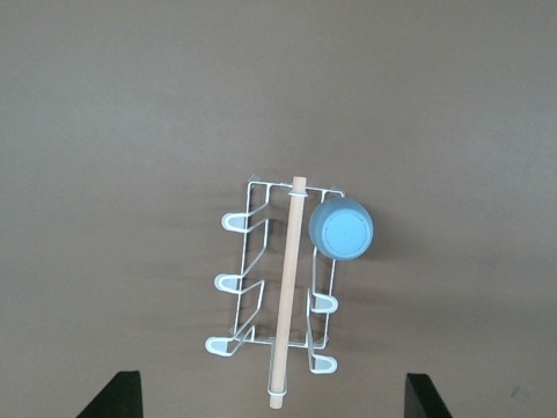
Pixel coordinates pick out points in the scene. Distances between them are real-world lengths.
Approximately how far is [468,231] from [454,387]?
237 millimetres

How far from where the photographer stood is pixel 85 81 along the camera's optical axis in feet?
2.075

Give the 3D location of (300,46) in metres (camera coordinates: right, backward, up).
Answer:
(0.030, -0.618, 0.220)

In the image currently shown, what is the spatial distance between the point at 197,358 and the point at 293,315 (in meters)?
0.156

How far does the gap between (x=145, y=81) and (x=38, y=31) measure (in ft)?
0.511

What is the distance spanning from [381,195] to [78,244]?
43.7 centimetres

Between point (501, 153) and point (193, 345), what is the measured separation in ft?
1.708

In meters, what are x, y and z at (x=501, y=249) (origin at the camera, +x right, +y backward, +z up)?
(0.322, -0.628, -0.058)

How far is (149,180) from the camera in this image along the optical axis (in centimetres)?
63.9

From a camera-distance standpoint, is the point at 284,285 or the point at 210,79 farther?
the point at 210,79

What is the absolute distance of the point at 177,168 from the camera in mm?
637

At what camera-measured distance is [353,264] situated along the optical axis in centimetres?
63.8

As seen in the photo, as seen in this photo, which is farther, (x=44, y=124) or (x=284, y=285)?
(x=44, y=124)

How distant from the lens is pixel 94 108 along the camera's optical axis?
0.635 metres

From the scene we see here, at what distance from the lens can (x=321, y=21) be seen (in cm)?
61.5

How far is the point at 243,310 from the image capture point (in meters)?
0.647

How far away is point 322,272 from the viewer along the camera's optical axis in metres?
0.639

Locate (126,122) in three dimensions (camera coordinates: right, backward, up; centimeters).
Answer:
(-20.9, -63.4, 11.9)

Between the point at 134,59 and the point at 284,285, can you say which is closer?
the point at 284,285

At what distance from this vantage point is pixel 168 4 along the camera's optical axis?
2.038 feet

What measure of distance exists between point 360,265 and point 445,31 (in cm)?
34.2
